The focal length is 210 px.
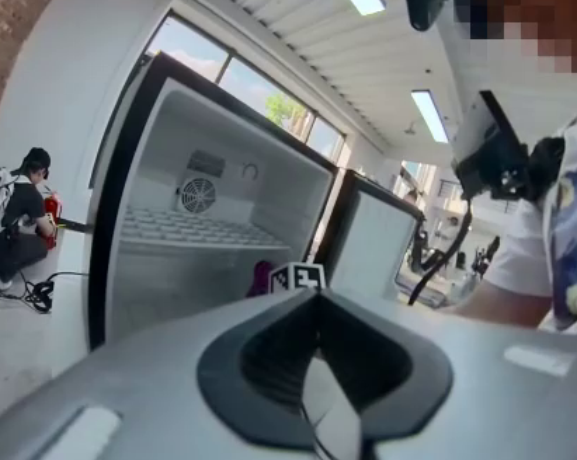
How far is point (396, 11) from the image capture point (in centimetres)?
101.8

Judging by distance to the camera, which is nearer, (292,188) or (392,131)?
(292,188)

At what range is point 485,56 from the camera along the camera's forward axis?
970 mm

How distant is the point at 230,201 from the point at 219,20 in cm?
251.3

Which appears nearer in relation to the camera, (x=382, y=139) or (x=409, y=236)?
(x=409, y=236)

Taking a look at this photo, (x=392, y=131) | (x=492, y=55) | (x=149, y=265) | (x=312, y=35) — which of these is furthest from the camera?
(x=392, y=131)

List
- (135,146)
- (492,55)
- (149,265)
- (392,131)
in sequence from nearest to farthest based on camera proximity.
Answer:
(135,146)
(149,265)
(492,55)
(392,131)

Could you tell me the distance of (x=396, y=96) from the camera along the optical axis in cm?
227.4

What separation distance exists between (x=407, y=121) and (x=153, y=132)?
3621 millimetres

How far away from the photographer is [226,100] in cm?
21.6

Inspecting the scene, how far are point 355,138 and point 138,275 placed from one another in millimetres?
3882

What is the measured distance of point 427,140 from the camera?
311.7 centimetres

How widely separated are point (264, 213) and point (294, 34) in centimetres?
249.0

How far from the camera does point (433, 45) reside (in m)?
1.031

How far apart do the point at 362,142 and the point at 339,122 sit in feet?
2.085

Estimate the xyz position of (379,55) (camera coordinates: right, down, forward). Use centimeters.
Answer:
(95.2, -183.9, 164.5)

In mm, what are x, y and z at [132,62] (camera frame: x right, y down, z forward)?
(-1611, -1540, 1456)

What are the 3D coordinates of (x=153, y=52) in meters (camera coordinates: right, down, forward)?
(-1.549, -1.821, 1.626)

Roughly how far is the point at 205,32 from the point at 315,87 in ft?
5.363

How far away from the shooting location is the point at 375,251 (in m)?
0.580

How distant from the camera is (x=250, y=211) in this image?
57.3 cm

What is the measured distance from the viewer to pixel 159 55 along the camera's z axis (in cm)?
15.1

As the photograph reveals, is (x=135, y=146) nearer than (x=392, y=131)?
Yes
